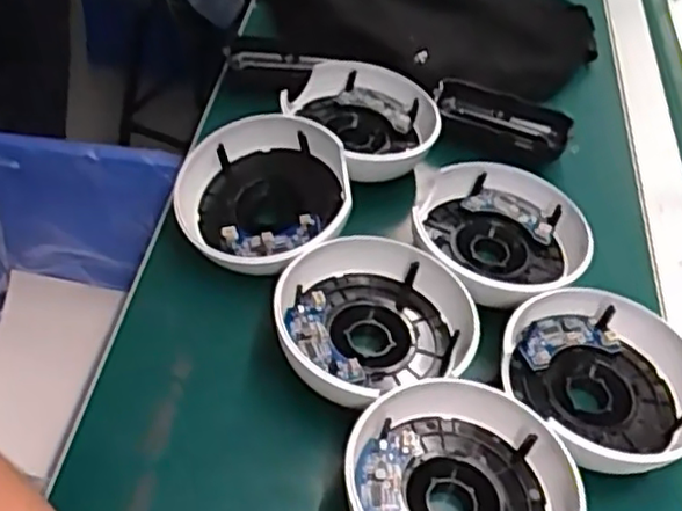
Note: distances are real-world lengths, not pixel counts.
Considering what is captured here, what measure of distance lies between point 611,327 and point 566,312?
0.030 metres

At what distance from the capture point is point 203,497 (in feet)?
1.323

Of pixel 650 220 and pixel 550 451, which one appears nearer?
pixel 550 451

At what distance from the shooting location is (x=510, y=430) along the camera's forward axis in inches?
17.08

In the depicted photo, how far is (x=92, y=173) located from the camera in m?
0.809

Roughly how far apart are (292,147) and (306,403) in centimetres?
19.5

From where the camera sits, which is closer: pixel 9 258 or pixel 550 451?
pixel 550 451

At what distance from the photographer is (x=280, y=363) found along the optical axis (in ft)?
1.490

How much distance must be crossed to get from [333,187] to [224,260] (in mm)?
92

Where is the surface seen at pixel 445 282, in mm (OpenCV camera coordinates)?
(66, 17, 497)

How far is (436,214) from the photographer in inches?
21.82

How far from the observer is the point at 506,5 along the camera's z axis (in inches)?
27.82

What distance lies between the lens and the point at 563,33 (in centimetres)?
73.2

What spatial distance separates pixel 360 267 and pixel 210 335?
0.348 ft

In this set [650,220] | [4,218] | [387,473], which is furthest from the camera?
[4,218]

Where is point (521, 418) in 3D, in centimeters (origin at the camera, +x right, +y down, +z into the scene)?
(9.8, 9.0, 42.9)

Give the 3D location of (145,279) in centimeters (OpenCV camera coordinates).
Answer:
(-12.3, 1.5, 48.3)

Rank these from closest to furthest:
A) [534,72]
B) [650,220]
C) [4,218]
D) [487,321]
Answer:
[487,321] < [650,220] < [534,72] < [4,218]

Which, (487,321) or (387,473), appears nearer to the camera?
(387,473)

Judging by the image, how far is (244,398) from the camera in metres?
0.444

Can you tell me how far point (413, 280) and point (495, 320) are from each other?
2.23 inches

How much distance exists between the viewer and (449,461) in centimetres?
42.0

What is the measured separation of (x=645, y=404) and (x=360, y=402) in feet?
0.580
